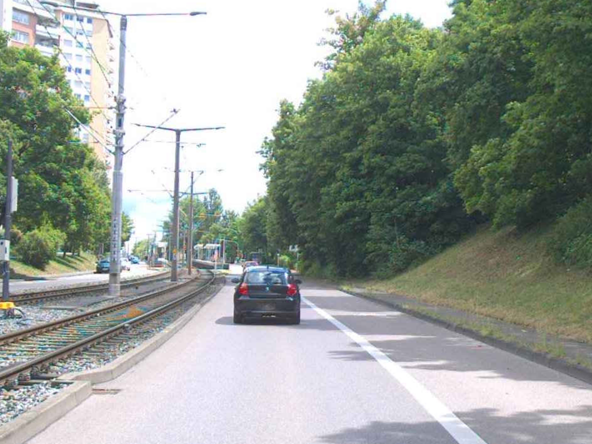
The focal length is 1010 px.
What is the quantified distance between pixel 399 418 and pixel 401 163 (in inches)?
2023

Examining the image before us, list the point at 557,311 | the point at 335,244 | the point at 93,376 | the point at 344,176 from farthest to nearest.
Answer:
1. the point at 335,244
2. the point at 344,176
3. the point at 557,311
4. the point at 93,376

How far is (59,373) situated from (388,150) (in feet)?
164

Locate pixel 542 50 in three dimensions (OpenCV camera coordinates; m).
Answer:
(6.97, -4.62, 28.59)

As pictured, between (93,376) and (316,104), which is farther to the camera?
(316,104)

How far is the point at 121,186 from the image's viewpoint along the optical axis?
131 feet

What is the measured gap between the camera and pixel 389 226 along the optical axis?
5928cm

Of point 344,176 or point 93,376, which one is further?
point 344,176

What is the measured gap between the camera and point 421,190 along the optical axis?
59728 millimetres

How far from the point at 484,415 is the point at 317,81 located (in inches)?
2398

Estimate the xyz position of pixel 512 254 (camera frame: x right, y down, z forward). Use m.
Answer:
(8.55, 1.24, 39.57)

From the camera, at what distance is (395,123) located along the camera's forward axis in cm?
6273

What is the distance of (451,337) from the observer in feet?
69.7

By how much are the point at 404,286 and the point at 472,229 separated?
11.9 m

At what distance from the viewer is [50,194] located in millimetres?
64895

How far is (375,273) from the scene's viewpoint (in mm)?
61059

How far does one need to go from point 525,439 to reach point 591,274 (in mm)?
18499

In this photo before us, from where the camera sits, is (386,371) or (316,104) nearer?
(386,371)

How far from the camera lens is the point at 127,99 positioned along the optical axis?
40216 millimetres

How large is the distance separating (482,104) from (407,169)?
24.5m

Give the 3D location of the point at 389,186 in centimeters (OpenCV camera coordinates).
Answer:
(573, -205, 6158)

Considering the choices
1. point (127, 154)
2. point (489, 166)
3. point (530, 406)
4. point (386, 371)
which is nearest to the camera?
point (530, 406)

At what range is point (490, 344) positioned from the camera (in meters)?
19.6
